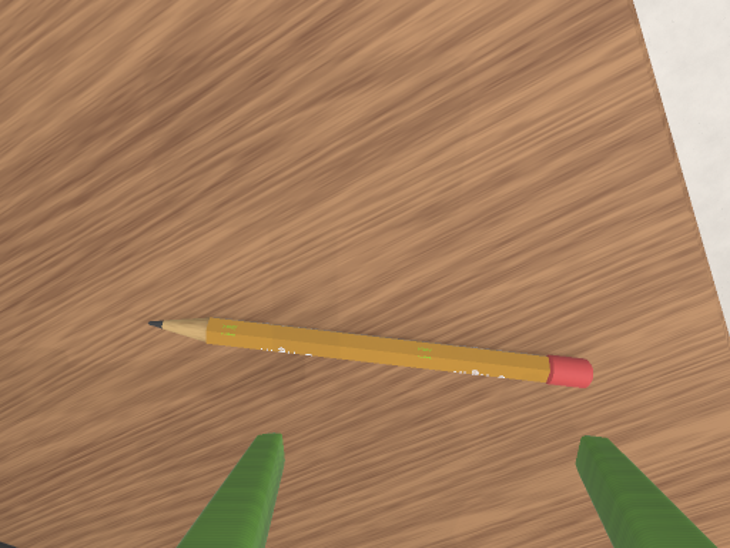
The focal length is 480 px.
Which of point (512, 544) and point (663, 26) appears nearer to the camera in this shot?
point (512, 544)

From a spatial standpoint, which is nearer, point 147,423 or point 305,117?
point 305,117

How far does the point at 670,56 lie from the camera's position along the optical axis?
2.999ft

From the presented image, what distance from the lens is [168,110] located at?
113 mm

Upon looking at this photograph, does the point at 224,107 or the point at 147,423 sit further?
the point at 147,423

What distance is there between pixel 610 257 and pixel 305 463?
11.2cm

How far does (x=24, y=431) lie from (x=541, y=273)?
0.555ft

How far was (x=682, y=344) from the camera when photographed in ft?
0.442

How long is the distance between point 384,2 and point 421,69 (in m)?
0.015

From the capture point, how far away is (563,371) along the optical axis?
131mm

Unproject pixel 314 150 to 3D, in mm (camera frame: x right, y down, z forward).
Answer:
(-12, -29, 115)

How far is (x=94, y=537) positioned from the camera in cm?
18.1

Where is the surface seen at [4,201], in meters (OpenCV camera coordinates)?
(-0.092, -0.018, 0.124)

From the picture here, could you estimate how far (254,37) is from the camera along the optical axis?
0.105m

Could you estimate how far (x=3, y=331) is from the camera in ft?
0.466

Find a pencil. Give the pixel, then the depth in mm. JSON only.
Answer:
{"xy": [385, 350], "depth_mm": 131}

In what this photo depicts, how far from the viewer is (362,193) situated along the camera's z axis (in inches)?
4.70

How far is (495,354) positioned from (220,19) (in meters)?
0.105
